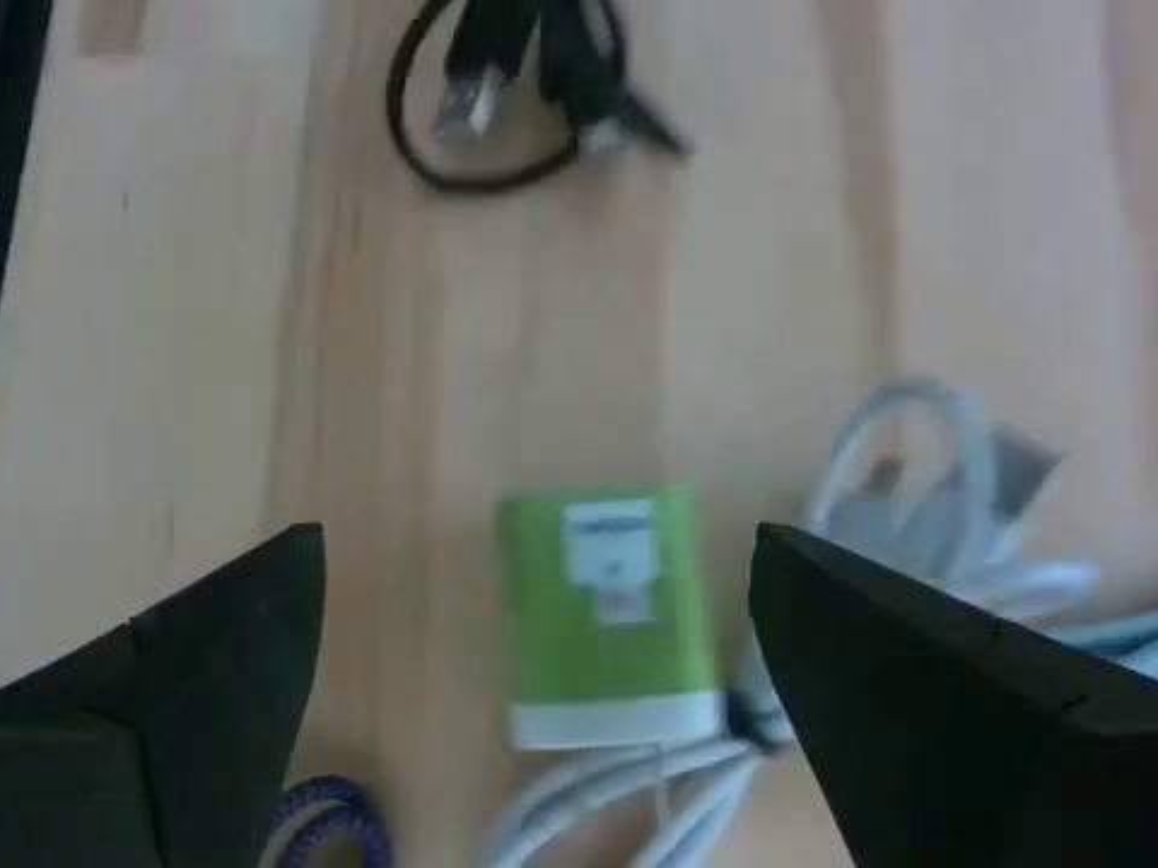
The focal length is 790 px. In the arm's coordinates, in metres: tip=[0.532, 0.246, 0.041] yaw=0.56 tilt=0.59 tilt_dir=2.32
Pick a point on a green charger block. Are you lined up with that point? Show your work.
Green charger block: pixel (611, 613)
Spot straight below the gripper: (555, 571)
Offset right in the picture ≈ 0.008 m
Offset up in the picture ≈ -0.006 m
Picture right, in the arm's axes = (cos(yaw), sin(yaw)) = (cos(0.56), sin(0.56)) = (0.847, 0.531)
Picture up, in the arm's axes = (-sin(yaw), cos(yaw)) = (-0.531, 0.847)
Move = offset right · picture right + offset up · picture up = 0.008 · (0.847, 0.531) + (-0.006) · (-0.531, 0.847) = (0.010, -0.001) m
Goal = tip + move = (0.532, 0.246) + (0.010, -0.001) = (0.542, 0.245) m
Length of the move = √(0.010² + (-0.001)²) = 0.010 m
Lined up (within 0.02 m)? 0.010 < 0.02, so yes
